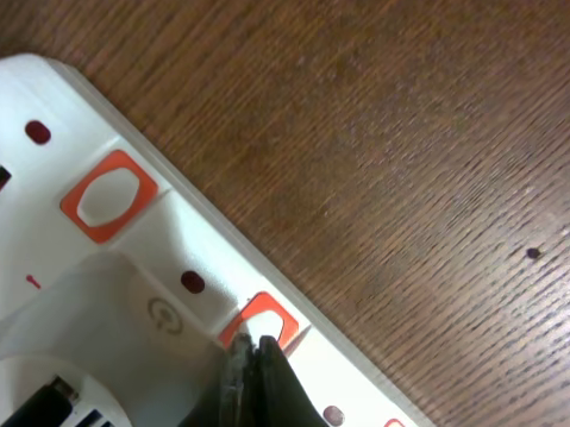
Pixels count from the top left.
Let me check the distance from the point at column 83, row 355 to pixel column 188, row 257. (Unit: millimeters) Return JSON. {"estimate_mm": 39}
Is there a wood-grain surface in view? Yes, a brown one.
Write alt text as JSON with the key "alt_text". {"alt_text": "Close-up of a white object with orange-red outlined shapes and dark spots, lying on a brown wood-grain surface, with black gripper tips at the bottom edge."}
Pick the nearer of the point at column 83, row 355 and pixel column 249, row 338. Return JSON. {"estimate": "point at column 83, row 355"}
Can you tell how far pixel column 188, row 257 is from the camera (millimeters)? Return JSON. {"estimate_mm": 104}
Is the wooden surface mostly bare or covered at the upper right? The wooden surface is mostly bare at the upper right.
